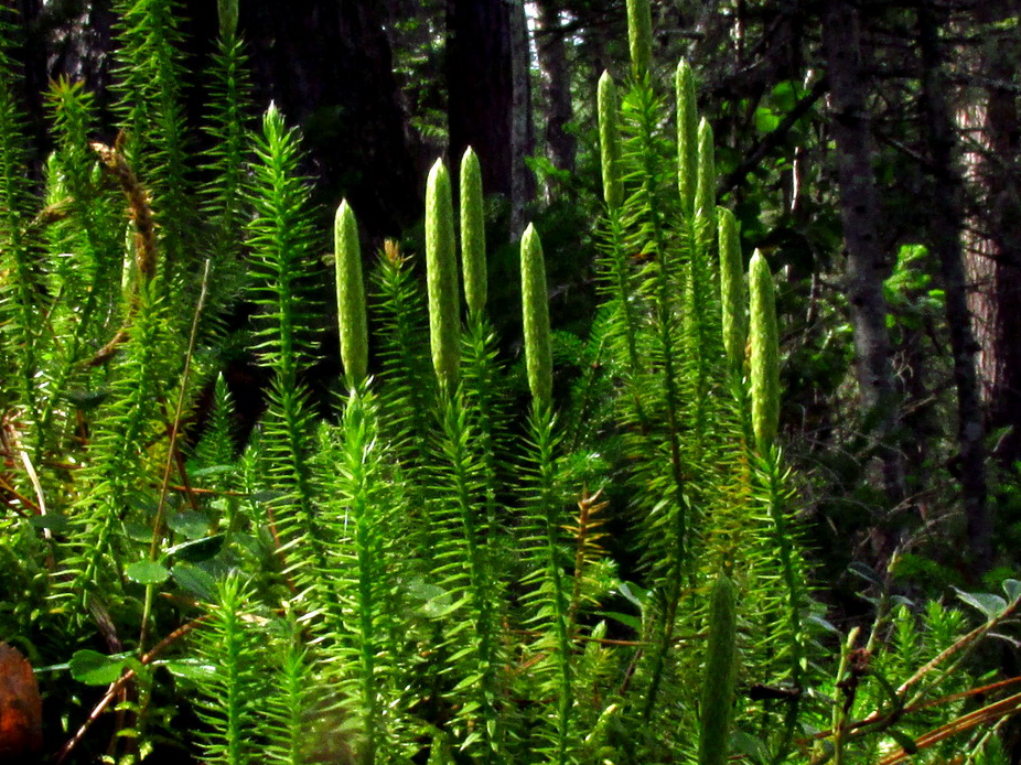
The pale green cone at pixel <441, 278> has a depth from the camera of 202mm.
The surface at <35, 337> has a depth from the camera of 264mm.
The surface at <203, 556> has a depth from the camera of 216mm.
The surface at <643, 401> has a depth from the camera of 231mm.
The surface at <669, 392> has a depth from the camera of 228mm.
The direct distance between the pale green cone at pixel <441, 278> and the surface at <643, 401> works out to 45mm.
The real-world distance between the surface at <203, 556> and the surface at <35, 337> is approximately 70mm.
